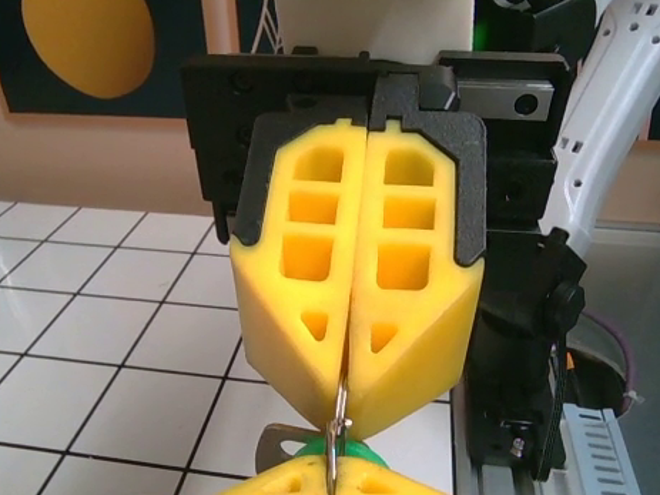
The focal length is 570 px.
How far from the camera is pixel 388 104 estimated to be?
0.132 metres

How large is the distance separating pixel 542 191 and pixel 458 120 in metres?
0.044

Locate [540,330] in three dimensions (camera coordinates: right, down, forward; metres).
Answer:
(0.153, 0.060, 0.409)

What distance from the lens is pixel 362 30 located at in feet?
0.481

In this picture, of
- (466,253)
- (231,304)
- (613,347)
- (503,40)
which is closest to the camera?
(466,253)

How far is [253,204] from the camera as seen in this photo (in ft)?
0.387

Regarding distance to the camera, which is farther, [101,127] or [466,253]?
[101,127]

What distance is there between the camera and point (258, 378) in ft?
1.632

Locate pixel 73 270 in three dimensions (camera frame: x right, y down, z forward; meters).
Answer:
(-0.298, 0.027, 0.646)

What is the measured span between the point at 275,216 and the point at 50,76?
78.1 cm

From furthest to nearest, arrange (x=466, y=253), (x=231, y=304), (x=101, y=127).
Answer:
(x=101, y=127)
(x=231, y=304)
(x=466, y=253)

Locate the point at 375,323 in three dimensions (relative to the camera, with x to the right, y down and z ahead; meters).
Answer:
(0.008, 0.014, 0.103)

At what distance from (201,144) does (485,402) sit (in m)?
0.376

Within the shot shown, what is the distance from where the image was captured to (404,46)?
0.149 metres

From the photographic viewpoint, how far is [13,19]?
0.733 metres

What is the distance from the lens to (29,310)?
0.582 m

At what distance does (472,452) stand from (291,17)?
14.61 inches

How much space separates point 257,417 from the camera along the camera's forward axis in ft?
1.503

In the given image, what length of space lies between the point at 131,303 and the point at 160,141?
0.285 m

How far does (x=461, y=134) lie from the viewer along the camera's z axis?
0.126 meters

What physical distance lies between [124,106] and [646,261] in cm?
69.0

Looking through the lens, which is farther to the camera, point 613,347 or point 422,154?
point 613,347

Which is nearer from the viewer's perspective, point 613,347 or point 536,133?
point 536,133
